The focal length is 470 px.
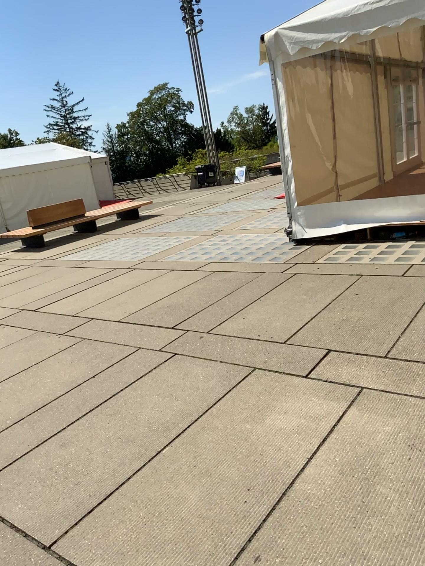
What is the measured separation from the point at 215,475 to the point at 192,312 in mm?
2445

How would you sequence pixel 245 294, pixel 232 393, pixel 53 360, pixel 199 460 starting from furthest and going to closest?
pixel 245 294 > pixel 53 360 > pixel 232 393 > pixel 199 460

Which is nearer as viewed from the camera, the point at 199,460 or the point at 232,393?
the point at 199,460

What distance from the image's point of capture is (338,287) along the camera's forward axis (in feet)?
15.0

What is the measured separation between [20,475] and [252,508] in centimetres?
129

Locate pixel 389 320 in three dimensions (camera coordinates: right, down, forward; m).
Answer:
(1.39, 0.34, 3.68)

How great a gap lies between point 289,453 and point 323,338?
4.52 feet

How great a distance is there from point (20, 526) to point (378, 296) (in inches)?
129

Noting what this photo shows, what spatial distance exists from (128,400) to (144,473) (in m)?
0.80

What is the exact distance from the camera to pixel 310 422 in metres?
2.56

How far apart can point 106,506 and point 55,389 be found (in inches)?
57.3

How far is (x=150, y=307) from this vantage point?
16.3ft

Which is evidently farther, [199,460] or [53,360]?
[53,360]

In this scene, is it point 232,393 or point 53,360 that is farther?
point 53,360

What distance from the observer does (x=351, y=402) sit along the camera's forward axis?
268cm

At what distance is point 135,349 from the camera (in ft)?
13.0

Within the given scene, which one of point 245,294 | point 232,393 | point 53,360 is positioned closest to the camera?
point 232,393

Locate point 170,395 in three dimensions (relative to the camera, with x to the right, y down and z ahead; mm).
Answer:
(-269, 780, 3084)

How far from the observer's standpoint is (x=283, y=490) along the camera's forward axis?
2086 millimetres

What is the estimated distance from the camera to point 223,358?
11.5 feet

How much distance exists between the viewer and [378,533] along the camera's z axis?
70.4 inches

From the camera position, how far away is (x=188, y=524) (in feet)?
6.51

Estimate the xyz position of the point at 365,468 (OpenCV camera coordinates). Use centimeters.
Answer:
(70, 87, 213)
